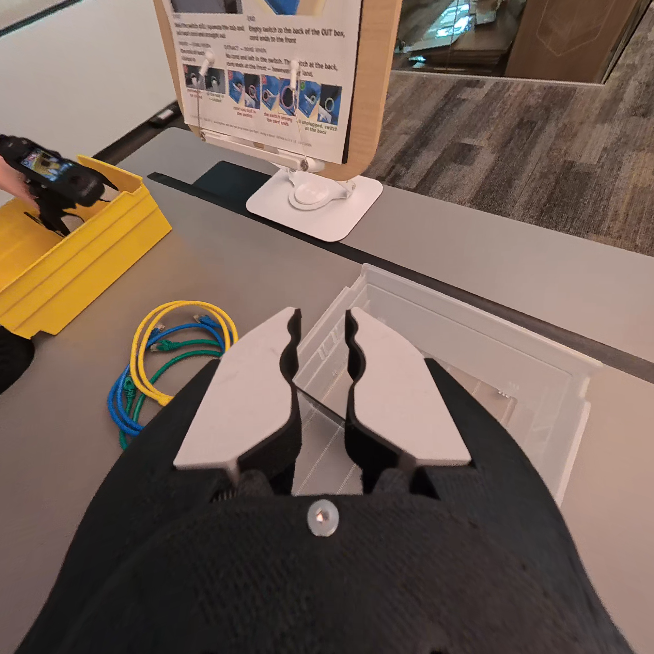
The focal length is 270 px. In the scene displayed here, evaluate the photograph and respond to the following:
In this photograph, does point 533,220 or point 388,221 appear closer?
point 388,221

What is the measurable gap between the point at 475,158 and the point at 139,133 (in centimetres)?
279.3

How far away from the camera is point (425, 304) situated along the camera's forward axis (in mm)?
277

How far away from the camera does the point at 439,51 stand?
2091 mm

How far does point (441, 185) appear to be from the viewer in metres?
1.518

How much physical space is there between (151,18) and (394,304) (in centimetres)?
347.7

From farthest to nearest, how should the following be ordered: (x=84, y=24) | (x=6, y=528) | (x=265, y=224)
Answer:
(x=84, y=24), (x=265, y=224), (x=6, y=528)

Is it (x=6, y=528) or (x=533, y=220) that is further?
(x=533, y=220)

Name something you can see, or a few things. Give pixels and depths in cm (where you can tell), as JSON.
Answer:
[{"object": "dark strip", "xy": [440, 286]}, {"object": "clear plastic bin", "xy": [460, 336]}, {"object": "yellow bin", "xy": [106, 240], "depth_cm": 44.3}, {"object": "white stand", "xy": [311, 201], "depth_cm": 49.3}, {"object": "table", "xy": [71, 478], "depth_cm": 33.2}]

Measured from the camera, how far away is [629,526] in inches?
9.34

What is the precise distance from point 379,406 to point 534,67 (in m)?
2.808

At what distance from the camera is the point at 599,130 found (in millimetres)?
1526

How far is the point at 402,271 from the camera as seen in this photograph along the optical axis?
0.402m

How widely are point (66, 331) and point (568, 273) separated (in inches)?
29.49

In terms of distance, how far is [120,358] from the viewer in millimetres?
406

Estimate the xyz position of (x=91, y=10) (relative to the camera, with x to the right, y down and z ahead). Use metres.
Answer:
(-1.683, -2.268, 1.964)

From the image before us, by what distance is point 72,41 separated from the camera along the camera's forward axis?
194.9 centimetres

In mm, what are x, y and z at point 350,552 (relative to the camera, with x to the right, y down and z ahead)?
(4, 38, 46)
